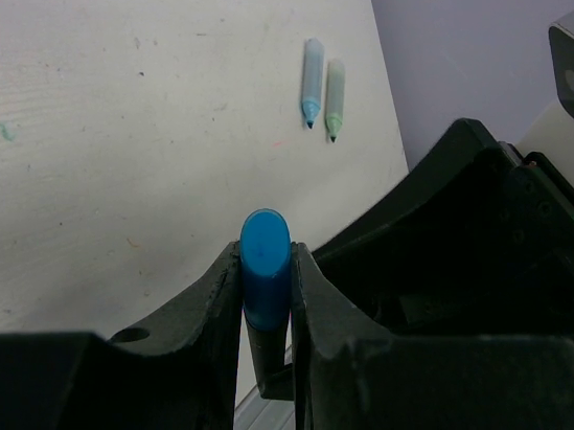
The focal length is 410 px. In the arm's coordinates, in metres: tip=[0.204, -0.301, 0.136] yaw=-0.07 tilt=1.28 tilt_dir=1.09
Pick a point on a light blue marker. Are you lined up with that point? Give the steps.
Light blue marker: at (314, 52)
Spot straight below the gripper: (89, 258)
Gap right in the picture: about 0.213 m
Gap up in the picture: about 0.226 m
Picture right, in the arm's axes = (cos(yaw), sin(yaw)) = (cos(-0.07), sin(-0.07)) = (0.998, -0.070)
Picture up, in the arm's axes = (-sin(yaw), cos(yaw)) = (0.070, 0.998)
Move = gap right * picture right + gap up * picture up = 0.213 * (0.998, -0.070) + 0.226 * (0.070, 0.998) = (0.228, 0.211) m
New position = tip + move = (0.204, -0.301) + (0.228, 0.211) = (0.432, -0.090) m
Distance to move = sqrt(0.228^2 + 0.211^2) = 0.311 m
Lined up (within 0.02 m)? 0.311 >= 0.02, so no
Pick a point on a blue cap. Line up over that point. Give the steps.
Blue cap: at (265, 233)
Spot straight below the gripper: (89, 258)
Gap right in the picture: about -0.019 m (as if seen from straight overhead; perspective puts the point's pixel right of the landing spot)
Gap up in the picture: about 0.003 m
Picture right, in the arm's axes = (cos(yaw), sin(yaw)) = (cos(-0.07), sin(-0.07)) = (0.998, -0.070)
Picture up, in the arm's axes = (-sin(yaw), cos(yaw)) = (0.070, 0.998)
Move = gap right * picture right + gap up * picture up = -0.019 * (0.998, -0.070) + 0.003 * (0.070, 0.998) = (-0.019, 0.004) m
New position = tip + move = (0.204, -0.301) + (-0.019, 0.004) = (0.185, -0.297) m
Distance to move = sqrt((-0.019)^2 + 0.004^2) = 0.019 m
Lined up before moving (within 0.02 m)? 0.019 < 0.02, so yes
